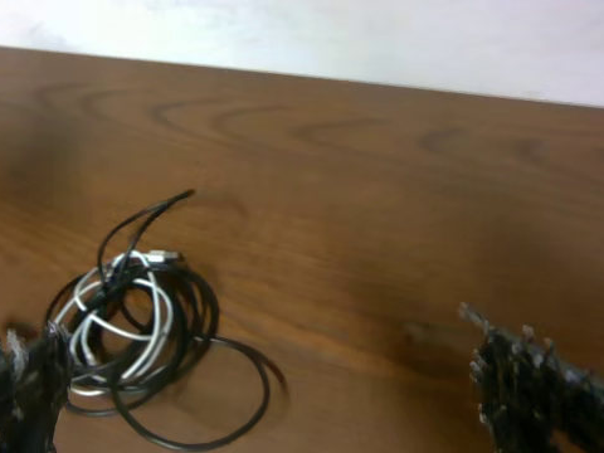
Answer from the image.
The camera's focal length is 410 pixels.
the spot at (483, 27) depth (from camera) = 43.0 cm.
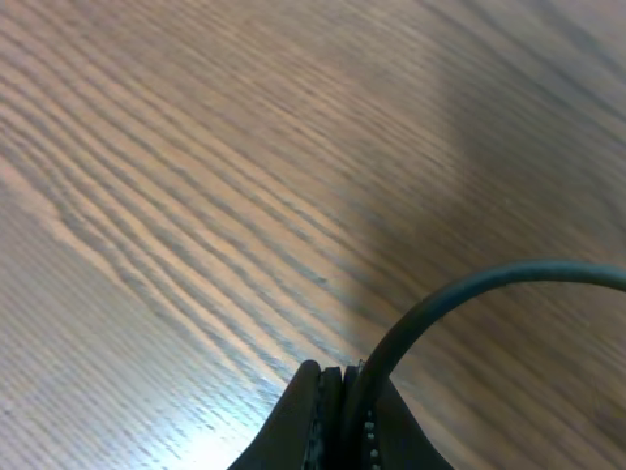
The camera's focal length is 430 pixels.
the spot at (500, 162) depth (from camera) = 19.3 cm.
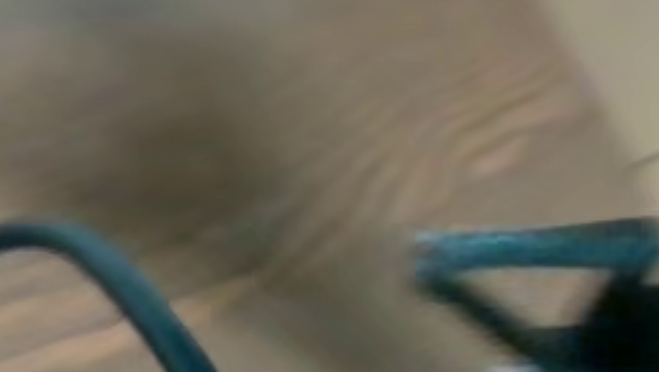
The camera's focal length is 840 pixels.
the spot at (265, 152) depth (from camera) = 53.8 cm.
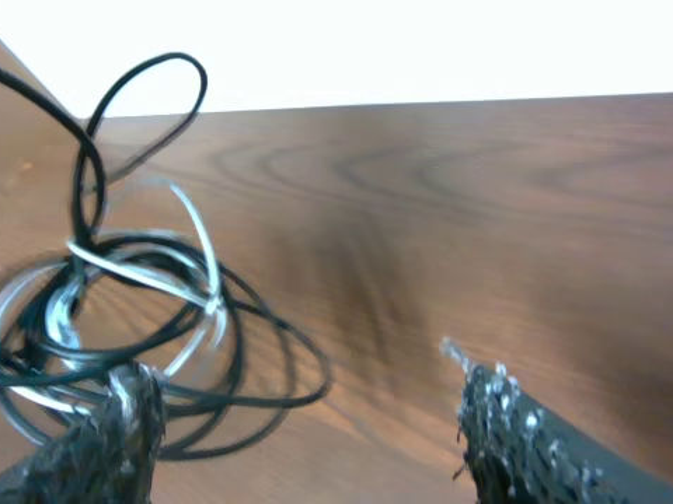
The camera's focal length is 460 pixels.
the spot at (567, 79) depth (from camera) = 41.9 cm.
